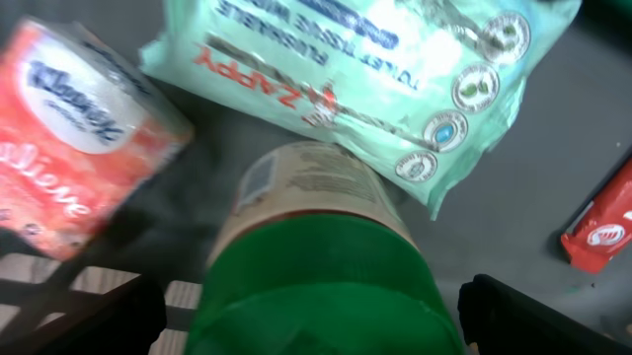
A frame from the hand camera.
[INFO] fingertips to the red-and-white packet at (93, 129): 3.5 in
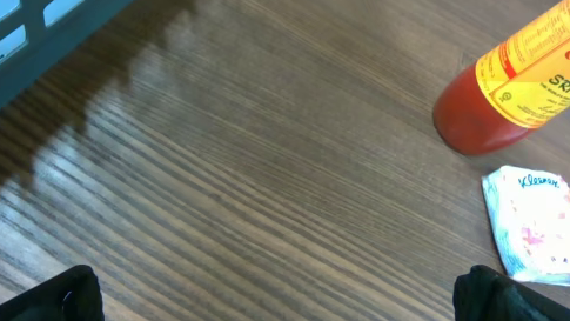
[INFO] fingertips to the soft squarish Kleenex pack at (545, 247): 8.5 in
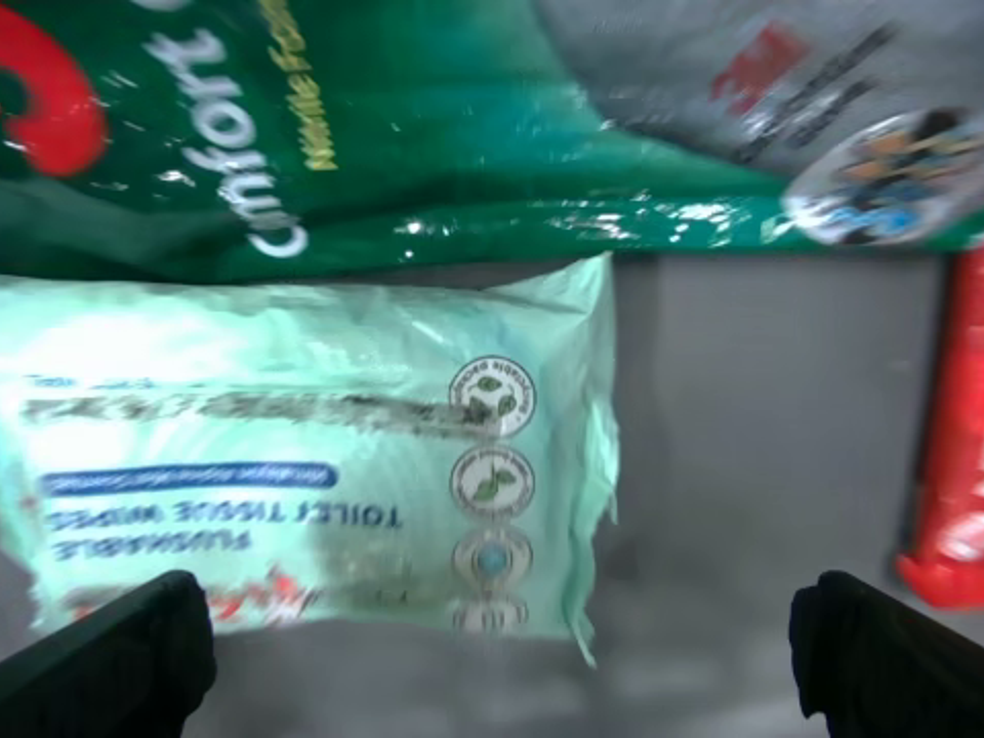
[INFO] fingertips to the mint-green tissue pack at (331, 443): 1.5 in
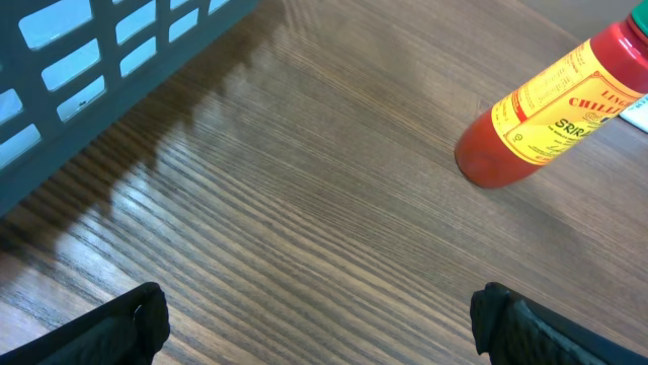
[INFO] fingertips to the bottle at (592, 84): 8.2 in
